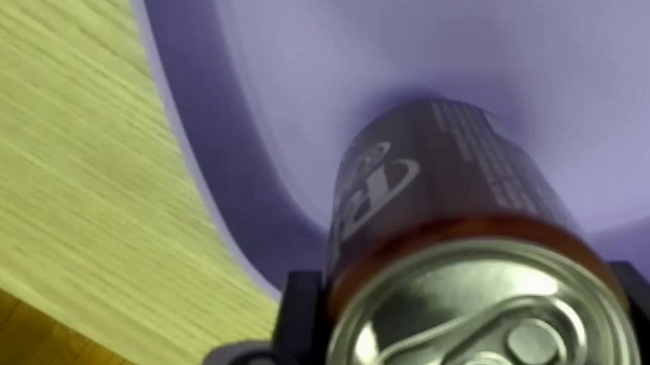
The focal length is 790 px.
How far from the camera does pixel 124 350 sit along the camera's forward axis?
284 mm

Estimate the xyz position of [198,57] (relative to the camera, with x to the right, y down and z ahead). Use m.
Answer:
(-0.036, -0.035, 0.225)

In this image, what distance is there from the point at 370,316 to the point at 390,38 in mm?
113

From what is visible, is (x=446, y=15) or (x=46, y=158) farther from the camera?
(x=46, y=158)

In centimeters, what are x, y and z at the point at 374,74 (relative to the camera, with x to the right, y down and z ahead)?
(1.5, -3.2, 23.6)

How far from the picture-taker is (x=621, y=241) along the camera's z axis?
0.246m

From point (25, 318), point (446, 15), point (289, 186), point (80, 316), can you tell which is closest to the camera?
point (446, 15)

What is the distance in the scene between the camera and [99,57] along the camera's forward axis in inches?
9.54

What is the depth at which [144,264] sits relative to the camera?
269 millimetres

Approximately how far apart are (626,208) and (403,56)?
8.5 centimetres

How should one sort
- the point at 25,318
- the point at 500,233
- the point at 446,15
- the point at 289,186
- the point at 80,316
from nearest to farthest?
the point at 500,233 < the point at 446,15 < the point at 289,186 < the point at 80,316 < the point at 25,318

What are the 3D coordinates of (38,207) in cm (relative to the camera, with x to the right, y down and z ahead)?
(-9.7, 0.8, 26.4)

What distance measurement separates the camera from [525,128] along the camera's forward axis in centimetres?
23.8

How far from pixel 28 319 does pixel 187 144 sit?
1057 millimetres

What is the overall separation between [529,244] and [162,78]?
0.116 m

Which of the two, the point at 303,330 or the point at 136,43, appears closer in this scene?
the point at 303,330

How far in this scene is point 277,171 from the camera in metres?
0.247

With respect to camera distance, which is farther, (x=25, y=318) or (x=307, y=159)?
(x=25, y=318)

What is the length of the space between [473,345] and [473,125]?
0.076 metres

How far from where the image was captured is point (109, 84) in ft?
0.806

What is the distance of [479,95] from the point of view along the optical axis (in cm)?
23.5

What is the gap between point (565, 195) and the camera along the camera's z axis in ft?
0.807

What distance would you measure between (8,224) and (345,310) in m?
0.169
